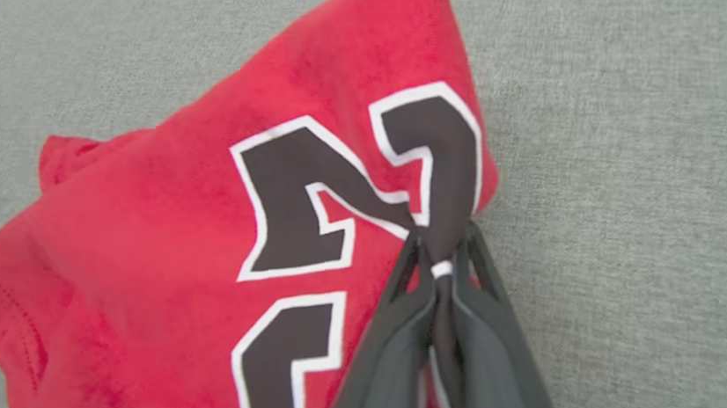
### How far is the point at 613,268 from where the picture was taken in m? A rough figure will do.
Roughly 0.12 meters.

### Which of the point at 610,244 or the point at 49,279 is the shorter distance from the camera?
The point at 610,244.

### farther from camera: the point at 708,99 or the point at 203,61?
The point at 203,61.

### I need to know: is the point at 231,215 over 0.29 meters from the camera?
No.

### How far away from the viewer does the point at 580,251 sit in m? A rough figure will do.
Roughly 0.13 meters.

